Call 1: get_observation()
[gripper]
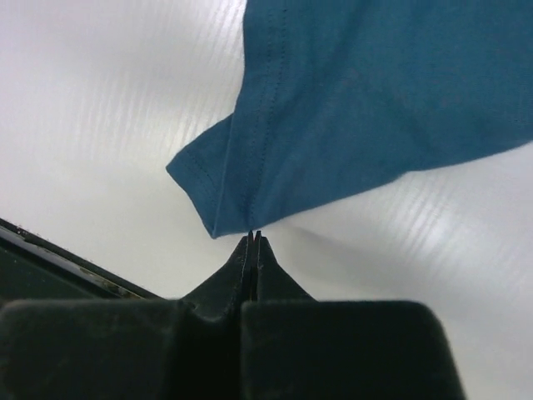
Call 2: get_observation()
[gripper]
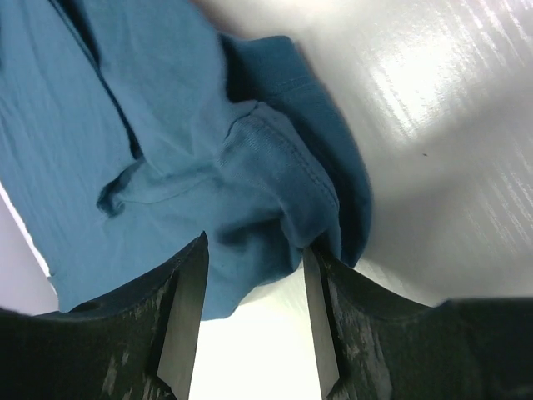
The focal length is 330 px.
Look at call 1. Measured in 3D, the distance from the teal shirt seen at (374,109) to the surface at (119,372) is 0.15 m.
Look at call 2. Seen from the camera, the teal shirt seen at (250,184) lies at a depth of 0.14 m.
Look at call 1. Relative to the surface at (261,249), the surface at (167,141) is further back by 0.06 m.
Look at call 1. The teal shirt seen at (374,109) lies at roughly 0.16 m from the camera.
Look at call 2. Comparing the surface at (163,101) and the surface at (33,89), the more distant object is the surface at (33,89).
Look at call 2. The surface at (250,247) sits 0.16 m from the camera.
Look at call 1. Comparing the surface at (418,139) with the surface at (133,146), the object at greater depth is the surface at (133,146).
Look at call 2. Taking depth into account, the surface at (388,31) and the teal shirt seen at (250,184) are 0.08 m apart.
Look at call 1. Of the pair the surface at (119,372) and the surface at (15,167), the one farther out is the surface at (15,167).
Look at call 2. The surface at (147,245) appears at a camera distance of 0.25 m.
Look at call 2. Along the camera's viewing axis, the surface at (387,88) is 0.11 m out.
